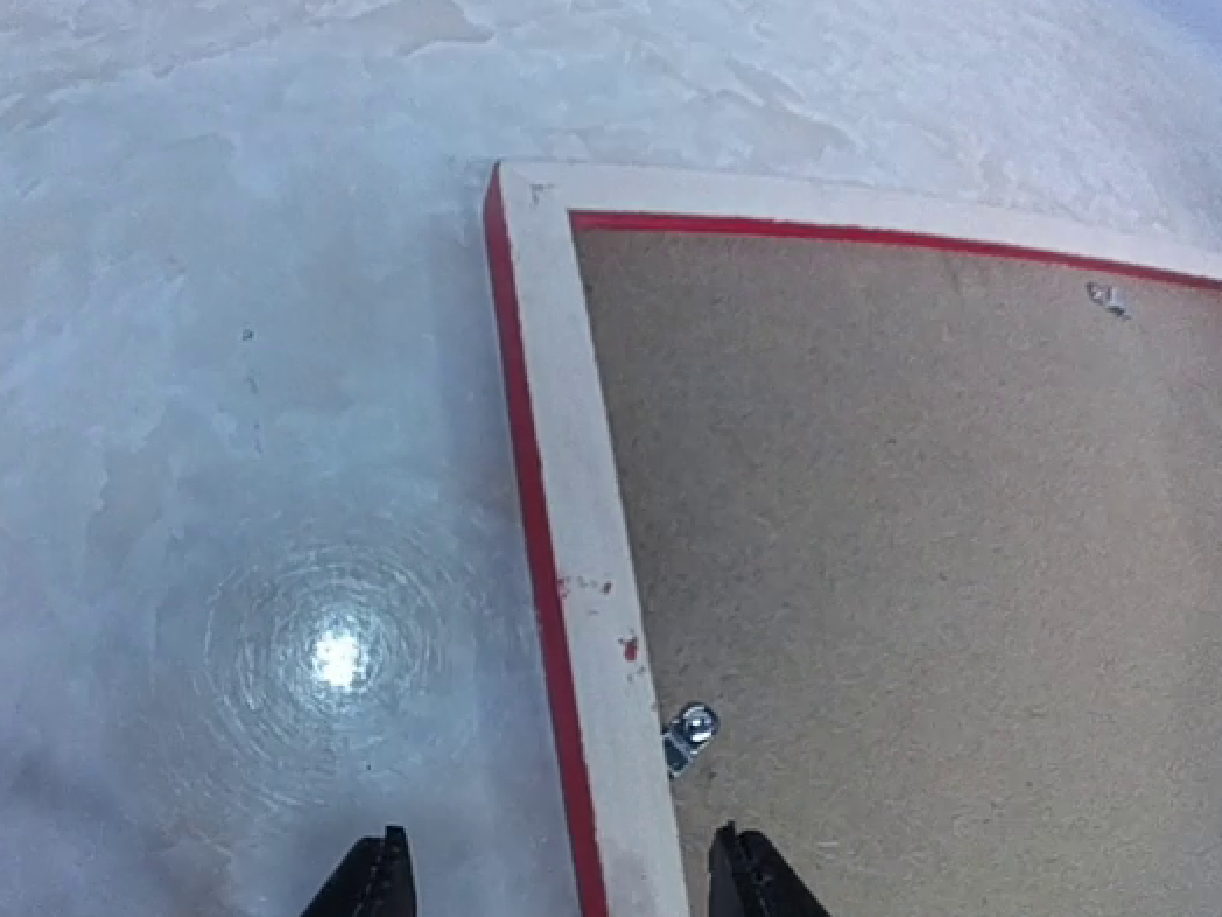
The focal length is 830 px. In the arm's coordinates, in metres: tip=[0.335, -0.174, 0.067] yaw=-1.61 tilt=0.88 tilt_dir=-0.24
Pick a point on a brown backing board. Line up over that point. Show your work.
Brown backing board: at (959, 519)
Going straight down, the gripper lands at: (486, 844)
Error right in the picture ≈ 0.117 m
Error up in the picture ≈ 0.070 m
Picture right, in the arm's axes = (cos(yaw), sin(yaw)) = (cos(-1.61), sin(-1.61)) = (-0.039, -0.999)
Picture up, in the arm's axes = (-sin(yaw), cos(yaw)) = (0.999, -0.039)
Move = error right × picture right + error up × picture up = 0.117 × (-0.039, -0.999) + 0.070 × (0.999, -0.039) = (0.065, -0.120) m
Goal = tip + move = (0.335, -0.174) + (0.065, -0.120) = (0.400, -0.294) m
Length of the move = √(0.065² + (-0.120)²) = 0.136 m
Already lined up (within 0.02 m)? 0.136 ≥ 0.02, so no
